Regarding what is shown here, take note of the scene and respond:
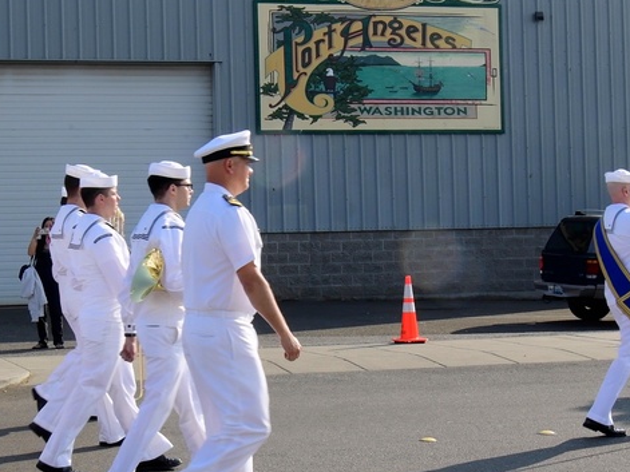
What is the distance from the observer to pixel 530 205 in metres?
26.1

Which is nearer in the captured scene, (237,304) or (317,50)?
(237,304)

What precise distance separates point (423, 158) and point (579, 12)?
450cm

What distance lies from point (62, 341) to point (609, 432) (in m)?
8.03

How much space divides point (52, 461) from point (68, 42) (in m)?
15.8

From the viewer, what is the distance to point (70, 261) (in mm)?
8548

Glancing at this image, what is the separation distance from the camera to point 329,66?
971 inches

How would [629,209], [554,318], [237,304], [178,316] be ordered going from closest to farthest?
[237,304]
[178,316]
[629,209]
[554,318]

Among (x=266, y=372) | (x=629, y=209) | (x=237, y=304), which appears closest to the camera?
(x=237, y=304)

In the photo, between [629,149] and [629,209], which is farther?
[629,149]

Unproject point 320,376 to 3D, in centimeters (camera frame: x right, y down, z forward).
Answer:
(5, 140, 1334)

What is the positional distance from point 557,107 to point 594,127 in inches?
35.7

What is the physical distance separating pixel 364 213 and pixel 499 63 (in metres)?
3.98

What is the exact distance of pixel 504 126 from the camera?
25.8 meters

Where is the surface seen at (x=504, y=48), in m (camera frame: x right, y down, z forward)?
(3.63, -3.60, 25.92)

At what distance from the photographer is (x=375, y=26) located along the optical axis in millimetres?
25021

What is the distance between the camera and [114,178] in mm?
8630

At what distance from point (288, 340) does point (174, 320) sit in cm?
182

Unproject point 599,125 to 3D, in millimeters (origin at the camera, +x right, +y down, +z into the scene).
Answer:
(5548, -2181, 26639)

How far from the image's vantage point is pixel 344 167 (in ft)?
81.4

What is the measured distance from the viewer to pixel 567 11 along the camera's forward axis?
26517 mm

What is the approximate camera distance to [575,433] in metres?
10.2

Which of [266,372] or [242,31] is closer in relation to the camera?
[266,372]
